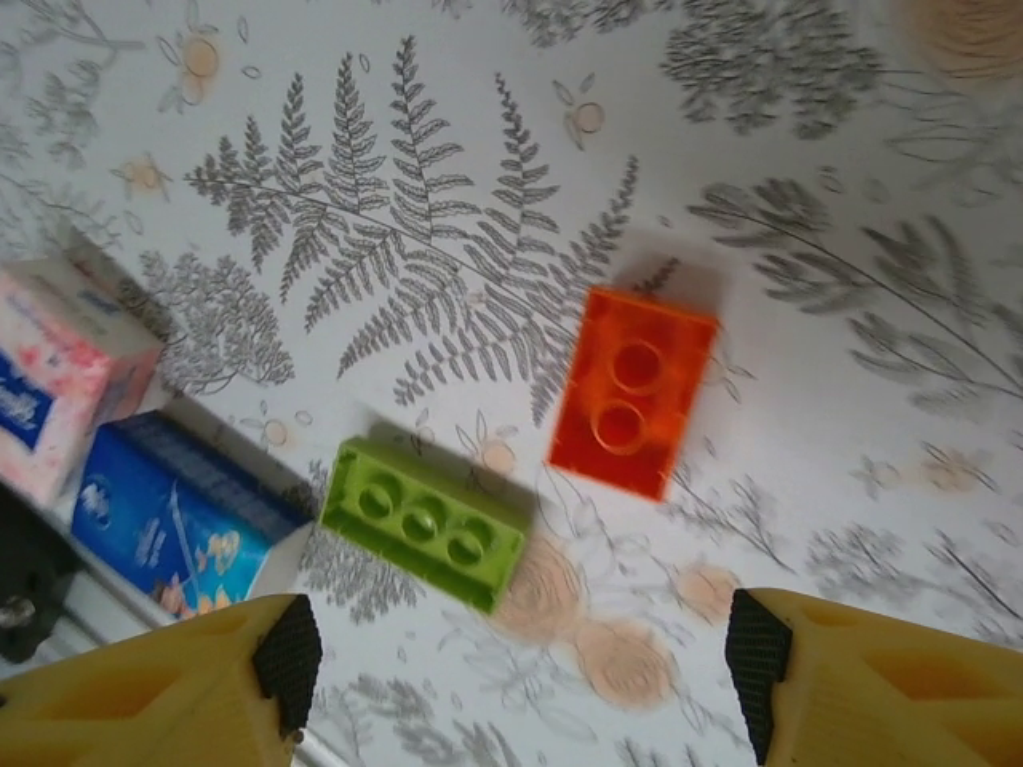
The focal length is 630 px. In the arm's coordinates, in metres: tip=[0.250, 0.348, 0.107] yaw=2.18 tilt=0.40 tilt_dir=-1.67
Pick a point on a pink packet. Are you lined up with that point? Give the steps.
Pink packet: at (56, 376)
Going straight down, the gripper lands at: (605, 475)
Error right in the picture ≈ -0.181 m
Error up in the picture ≈ 0.020 m
Picture right, in the arm's axes = (cos(yaw), sin(yaw)) = (cos(2.18), sin(2.18)) = (-0.572, 0.820)
Picture up, in the arm's axes = (-sin(yaw), cos(yaw)) = (-0.820, -0.572)
Move = error right · picture right + error up · picture up = -0.181 · (-0.572, 0.820) + 0.020 · (-0.820, -0.572) = (0.087, -0.160) m
New position = tip + move = (0.250, 0.348) + (0.087, -0.160) = (0.337, 0.188) m
Length of the move = √(0.087² + (-0.160)²) = 0.182 m
Lined up (within 0.02 m)? 0.182 ≥ 0.02, so no
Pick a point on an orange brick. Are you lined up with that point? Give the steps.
Orange brick: at (632, 392)
Going straight down, the gripper lands at: (605, 475)
Error right in the picture ≈ 0.006 m
Error up in the picture ≈ 0.023 m
Picture right, in the arm's axes = (cos(yaw), sin(yaw)) = (cos(2.18), sin(2.18)) = (-0.572, 0.820)
Picture up, in the arm's axes = (-sin(yaw), cos(yaw)) = (-0.820, -0.572)
Move = error right · picture right + error up · picture up = 0.006 · (-0.572, 0.820) + 0.023 · (-0.820, -0.572) = (-0.022, -0.008) m
New position = tip + move = (0.250, 0.348) + (-0.022, -0.008) = (0.228, 0.340) m
Length of the move = √((-0.022)² + (-0.008)²) = 0.023 m
Lined up (within 0.02 m)? 0.023 ≥ 0.02, so no
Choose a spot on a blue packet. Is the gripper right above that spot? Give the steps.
Blue packet: at (178, 512)
Going straight down, the gripper lands at: (605, 475)
Error right in the picture ≈ -0.138 m
Error up in the picture ≈ -0.023 m
Picture right, in the arm's axes = (cos(yaw), sin(yaw)) = (cos(2.18), sin(2.18)) = (-0.572, 0.820)
Picture up, in the arm's axes = (-sin(yaw), cos(yaw)) = (-0.820, -0.572)
Move = error right · picture right + error up · picture up = -0.138 · (-0.572, 0.820) + (-0.023) · (-0.820, -0.572) = (0.098, -0.100) m
New position = tip + move = (0.250, 0.348) + (0.098, -0.100) = (0.348, 0.248) m
Length of the move = √(0.098² + (-0.100)²) = 0.140 m
Lined up (within 0.02 m)? 0.140 ≥ 0.02, so no
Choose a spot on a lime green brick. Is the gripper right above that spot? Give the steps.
Lime green brick: at (424, 524)
Going straight down, the gripper lands at: (605, 475)
Error right in the picture ≈ -0.060 m
Error up in the picture ≈ -0.026 m
Picture right, in the arm's axes = (cos(yaw), sin(yaw)) = (cos(2.18), sin(2.18)) = (-0.572, 0.820)
Picture up, in the arm's axes = (-sin(yaw), cos(yaw)) = (-0.820, -0.572)
Move = error right · picture right + error up · picture up = -0.060 · (-0.572, 0.820) + (-0.026) · (-0.820, -0.572) = (0.056, -0.034) m
New position = tip + move = (0.250, 0.348) + (0.056, -0.034) = (0.306, 0.314) m
Length of the move = √(0.056² + (-0.034)²) = 0.066 m
Lined up (within 0.02 m)? 0.066 ≥ 0.02, so no
